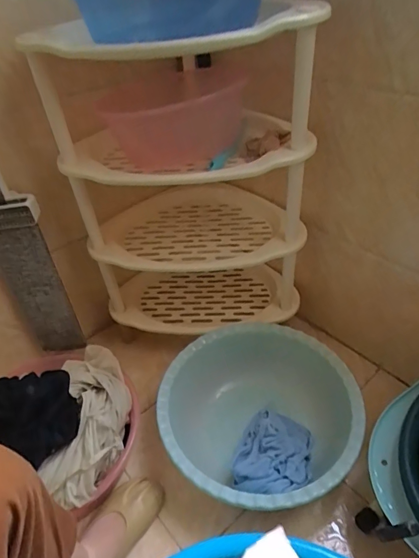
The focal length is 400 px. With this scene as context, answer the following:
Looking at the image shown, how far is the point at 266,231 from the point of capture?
89.1cm

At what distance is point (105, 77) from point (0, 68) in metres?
0.15

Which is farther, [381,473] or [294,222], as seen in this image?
[294,222]

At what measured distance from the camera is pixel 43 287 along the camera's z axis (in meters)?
0.83

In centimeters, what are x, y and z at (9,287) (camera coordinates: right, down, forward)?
(-41.8, 1.7, 82.0)

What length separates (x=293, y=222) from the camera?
2.552ft

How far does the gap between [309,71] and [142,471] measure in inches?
29.88

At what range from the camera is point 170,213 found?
0.97 meters

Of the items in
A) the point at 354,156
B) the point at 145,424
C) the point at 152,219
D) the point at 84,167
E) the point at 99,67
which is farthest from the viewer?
the point at 152,219

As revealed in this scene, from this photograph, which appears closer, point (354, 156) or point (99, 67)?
point (99, 67)

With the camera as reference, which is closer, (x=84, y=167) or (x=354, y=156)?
(x=84, y=167)

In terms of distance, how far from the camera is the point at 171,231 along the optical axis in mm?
913

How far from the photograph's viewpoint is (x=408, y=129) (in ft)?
2.11

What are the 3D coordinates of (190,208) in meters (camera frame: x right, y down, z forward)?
(-0.048, -0.176, 0.985)

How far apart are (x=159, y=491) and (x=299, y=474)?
0.857 feet

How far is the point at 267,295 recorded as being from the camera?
1017 millimetres

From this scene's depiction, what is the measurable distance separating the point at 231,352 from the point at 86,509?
40.7 centimetres

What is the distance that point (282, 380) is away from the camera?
0.82 m

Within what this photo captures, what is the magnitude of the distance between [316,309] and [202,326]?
29.0cm

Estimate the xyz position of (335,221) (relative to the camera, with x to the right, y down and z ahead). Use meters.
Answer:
(0.266, -0.122, 0.844)

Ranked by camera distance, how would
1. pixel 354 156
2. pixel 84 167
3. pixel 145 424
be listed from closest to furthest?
pixel 84 167
pixel 354 156
pixel 145 424

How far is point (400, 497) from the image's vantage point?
590mm

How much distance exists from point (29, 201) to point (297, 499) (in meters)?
0.67
